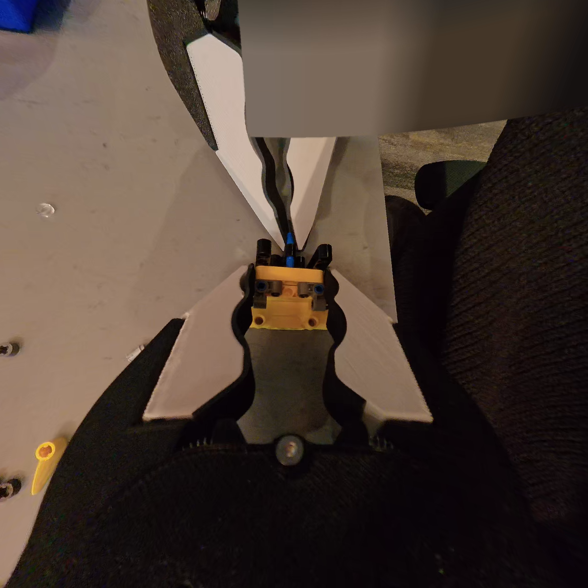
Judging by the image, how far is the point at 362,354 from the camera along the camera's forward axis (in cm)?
8.0

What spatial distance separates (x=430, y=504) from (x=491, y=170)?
0.19 m

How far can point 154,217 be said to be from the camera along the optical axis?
0.16m

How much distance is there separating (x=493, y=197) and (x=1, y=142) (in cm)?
30.7

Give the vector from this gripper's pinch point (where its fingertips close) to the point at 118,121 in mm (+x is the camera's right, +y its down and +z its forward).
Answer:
(-122, -106, 19)

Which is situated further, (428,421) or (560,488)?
(560,488)

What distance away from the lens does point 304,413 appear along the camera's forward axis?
14.2 centimetres

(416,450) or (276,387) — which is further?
(276,387)

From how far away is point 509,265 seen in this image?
146mm

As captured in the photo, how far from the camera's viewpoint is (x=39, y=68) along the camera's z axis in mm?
172

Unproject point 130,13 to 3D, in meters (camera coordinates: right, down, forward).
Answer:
(-0.133, -0.228, 0.200)

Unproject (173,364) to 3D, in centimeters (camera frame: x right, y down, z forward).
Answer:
(-3.7, 2.2, 7.6)

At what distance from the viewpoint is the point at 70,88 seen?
6.78 inches

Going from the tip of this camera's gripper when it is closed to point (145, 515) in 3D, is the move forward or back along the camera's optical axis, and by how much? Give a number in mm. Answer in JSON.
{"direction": "back", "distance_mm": 110}

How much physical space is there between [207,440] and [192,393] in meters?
0.01

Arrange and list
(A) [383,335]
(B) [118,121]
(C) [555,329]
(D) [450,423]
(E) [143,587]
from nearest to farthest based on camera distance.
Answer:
(E) [143,587] < (D) [450,423] < (A) [383,335] < (C) [555,329] < (B) [118,121]

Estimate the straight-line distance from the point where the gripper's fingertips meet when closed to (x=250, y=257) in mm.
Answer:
31

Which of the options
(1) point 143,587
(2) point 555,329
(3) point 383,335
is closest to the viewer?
(1) point 143,587

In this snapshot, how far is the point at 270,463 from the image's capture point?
0.05 m

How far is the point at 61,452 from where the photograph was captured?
11.5cm

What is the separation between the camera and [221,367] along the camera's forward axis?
0.246 ft

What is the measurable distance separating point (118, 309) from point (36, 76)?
179mm

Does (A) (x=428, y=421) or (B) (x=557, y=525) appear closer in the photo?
(A) (x=428, y=421)

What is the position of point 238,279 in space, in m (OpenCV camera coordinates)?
(-0.026, -0.007, 0.118)

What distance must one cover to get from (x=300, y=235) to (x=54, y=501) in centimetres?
13.0

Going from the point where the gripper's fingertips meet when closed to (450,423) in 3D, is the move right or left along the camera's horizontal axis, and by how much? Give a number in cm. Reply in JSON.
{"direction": "right", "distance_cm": 3.9}

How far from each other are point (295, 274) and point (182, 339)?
7.1 centimetres
